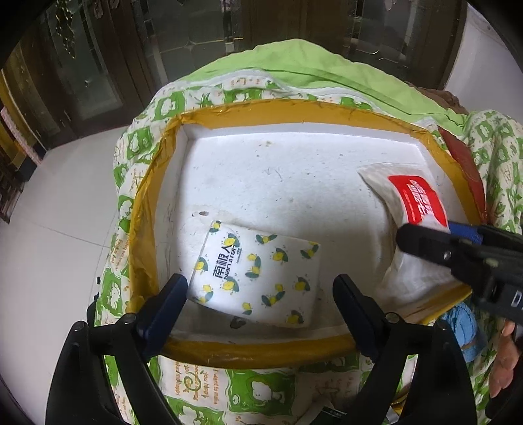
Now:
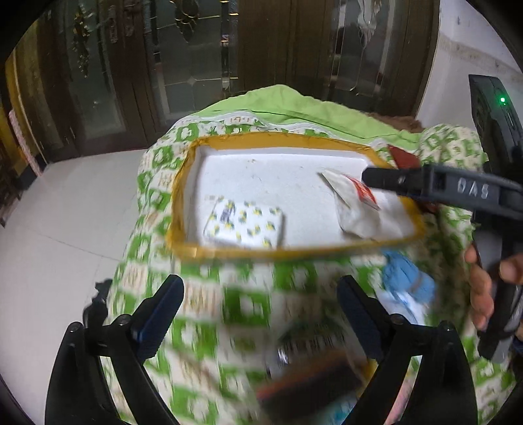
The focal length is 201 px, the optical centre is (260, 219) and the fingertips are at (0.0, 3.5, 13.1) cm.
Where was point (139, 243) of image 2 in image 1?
[110, 287]
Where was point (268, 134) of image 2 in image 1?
[290, 103]
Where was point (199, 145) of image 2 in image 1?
[182, 124]
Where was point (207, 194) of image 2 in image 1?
[196, 205]
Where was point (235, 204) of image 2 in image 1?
[239, 240]
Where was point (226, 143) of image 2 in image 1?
[224, 119]
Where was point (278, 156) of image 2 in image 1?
[306, 136]
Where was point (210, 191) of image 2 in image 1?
[201, 198]
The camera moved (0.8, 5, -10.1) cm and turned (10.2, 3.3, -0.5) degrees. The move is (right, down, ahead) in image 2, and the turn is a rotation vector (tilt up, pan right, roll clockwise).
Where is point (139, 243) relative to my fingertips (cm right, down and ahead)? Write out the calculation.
Match in image 1: (110, 287)
Lens distortion: too large to triangulate
Depth by eye ≈ 21.9 cm
Right of the camera ≈ -15.3 cm
Down from the camera ≈ 3.0 cm
Offset = (right, down, depth) - fingertips = (-15.3, 3.0, 21.9) - (0.0, 3.5, 13.1) = (-15.3, -0.5, 8.8) cm
Would the fingertips close on that exact spot? no
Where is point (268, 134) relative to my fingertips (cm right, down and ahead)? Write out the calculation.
Match in image 1: (290, 103)
Lens distortion: too large to triangulate
Depth by eye ≈ 28.1 cm
Right of the camera ≈ 1.2 cm
Down from the camera ≈ -12.7 cm
Offset = (right, down, depth) - fingertips = (1.2, -12.7, 28.1) - (0.0, 3.5, 13.1) = (1.2, -16.2, 15.0) cm
Would the fingertips close on that exact spot? no
